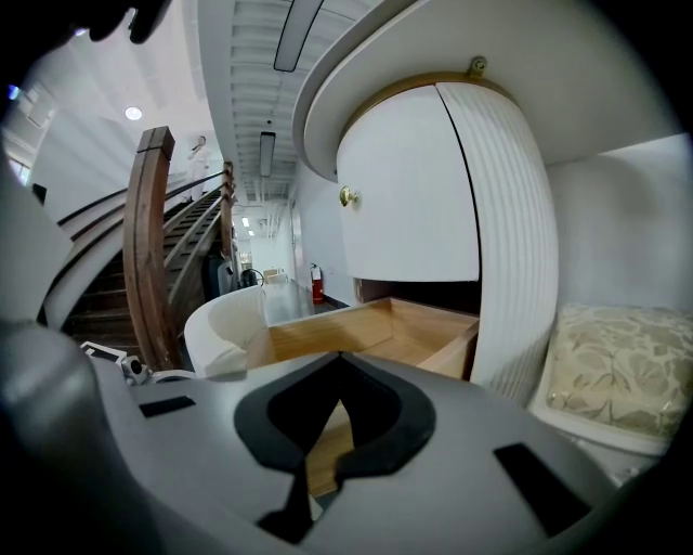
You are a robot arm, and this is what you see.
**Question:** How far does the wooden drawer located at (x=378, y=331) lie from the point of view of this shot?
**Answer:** About 0.36 m.

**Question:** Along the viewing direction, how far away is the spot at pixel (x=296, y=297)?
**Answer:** About 2.26 m.

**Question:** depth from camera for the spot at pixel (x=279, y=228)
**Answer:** About 3.79 m.

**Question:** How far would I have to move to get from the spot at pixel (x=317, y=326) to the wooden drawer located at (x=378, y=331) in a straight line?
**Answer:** About 0.14 m.

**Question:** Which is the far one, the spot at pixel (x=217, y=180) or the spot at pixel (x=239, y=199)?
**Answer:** The spot at pixel (x=239, y=199).

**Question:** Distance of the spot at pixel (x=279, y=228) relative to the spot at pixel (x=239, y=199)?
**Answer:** About 1.32 m.

